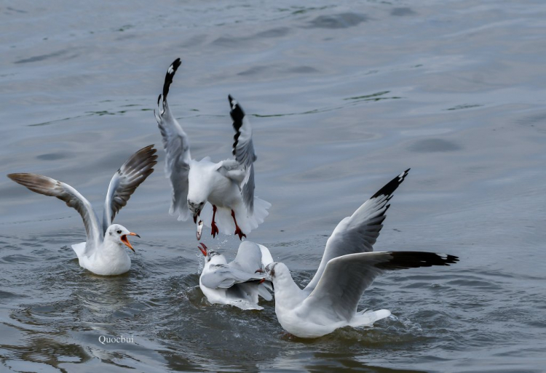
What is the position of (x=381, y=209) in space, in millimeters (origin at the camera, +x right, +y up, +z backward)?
(869, -181, -15000)

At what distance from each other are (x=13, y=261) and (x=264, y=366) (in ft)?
20.1

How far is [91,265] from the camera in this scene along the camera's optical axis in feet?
59.1

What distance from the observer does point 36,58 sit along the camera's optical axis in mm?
36656

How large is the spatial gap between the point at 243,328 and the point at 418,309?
5.14ft

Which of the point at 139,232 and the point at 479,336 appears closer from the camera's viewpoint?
the point at 479,336

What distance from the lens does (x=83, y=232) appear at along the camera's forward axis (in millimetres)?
20969

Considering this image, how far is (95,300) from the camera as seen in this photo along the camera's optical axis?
16500 mm

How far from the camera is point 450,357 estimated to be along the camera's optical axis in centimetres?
1339

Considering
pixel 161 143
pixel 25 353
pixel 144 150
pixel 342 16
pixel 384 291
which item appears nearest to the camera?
pixel 25 353

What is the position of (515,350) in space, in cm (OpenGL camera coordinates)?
(175, -119, -1346)

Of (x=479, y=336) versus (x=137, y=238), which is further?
(x=137, y=238)

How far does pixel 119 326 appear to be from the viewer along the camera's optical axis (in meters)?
14.9

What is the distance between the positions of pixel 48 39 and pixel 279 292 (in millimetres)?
24879

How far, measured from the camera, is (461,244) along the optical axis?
19.0 meters

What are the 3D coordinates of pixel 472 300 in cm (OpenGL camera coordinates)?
(170, -97, -1585)

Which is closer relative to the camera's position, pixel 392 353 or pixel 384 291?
pixel 392 353

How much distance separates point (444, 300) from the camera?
15953 millimetres

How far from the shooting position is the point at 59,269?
723 inches

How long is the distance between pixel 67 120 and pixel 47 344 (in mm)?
15768

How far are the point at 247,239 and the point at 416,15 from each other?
20.3m

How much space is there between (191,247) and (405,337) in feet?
19.3

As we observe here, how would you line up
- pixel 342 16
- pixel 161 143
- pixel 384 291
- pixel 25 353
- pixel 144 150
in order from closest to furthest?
1. pixel 25 353
2. pixel 384 291
3. pixel 144 150
4. pixel 161 143
5. pixel 342 16
